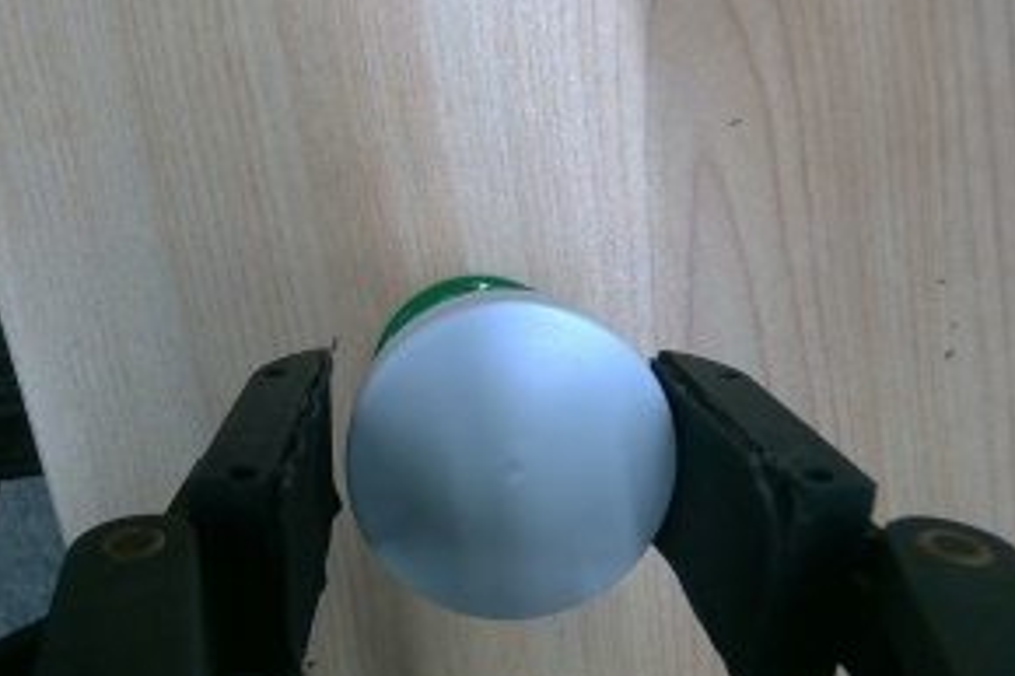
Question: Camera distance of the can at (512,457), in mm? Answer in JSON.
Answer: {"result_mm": 85}

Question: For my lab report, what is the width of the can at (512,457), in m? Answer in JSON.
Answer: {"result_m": 0.038}

